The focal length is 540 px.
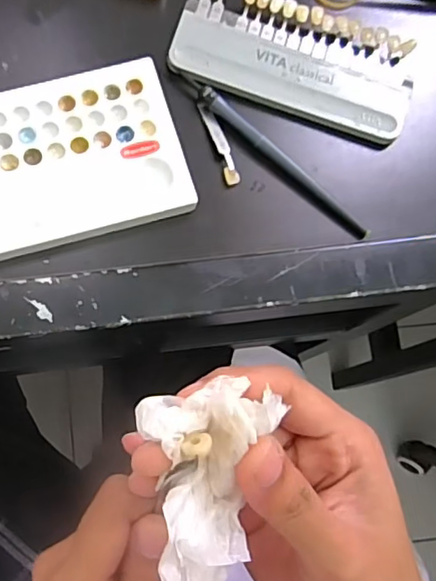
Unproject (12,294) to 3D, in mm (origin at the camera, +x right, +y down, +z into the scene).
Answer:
(-116, 3, 287)

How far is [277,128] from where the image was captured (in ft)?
1.19

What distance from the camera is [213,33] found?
359 mm

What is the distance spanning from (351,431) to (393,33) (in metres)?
0.29

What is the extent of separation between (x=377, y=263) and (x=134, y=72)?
0.18 meters

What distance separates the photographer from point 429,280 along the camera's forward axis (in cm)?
34.9

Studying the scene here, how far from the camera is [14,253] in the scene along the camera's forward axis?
294 millimetres

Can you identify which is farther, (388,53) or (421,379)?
(421,379)

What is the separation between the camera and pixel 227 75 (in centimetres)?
35.3

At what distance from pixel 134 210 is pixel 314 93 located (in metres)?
0.14

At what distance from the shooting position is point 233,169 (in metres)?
0.34

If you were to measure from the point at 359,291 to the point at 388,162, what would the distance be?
0.286ft

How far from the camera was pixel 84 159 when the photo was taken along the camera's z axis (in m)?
0.31

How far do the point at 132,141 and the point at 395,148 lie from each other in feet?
0.54

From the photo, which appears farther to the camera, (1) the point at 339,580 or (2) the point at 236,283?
(2) the point at 236,283

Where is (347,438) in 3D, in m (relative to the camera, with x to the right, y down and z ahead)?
(0.044, 0.054, 0.196)

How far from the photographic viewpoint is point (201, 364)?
456mm

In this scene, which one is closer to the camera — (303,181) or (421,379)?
(303,181)

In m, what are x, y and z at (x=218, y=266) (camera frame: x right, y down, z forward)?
(-0.003, -0.011, 0.322)

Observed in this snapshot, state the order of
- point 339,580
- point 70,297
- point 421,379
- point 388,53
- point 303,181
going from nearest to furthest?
1. point 339,580
2. point 70,297
3. point 303,181
4. point 388,53
5. point 421,379

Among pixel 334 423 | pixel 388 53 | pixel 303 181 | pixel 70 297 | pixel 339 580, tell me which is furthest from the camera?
pixel 388 53

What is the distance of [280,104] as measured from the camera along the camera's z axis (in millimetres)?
360

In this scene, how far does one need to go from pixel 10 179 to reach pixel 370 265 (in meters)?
0.21
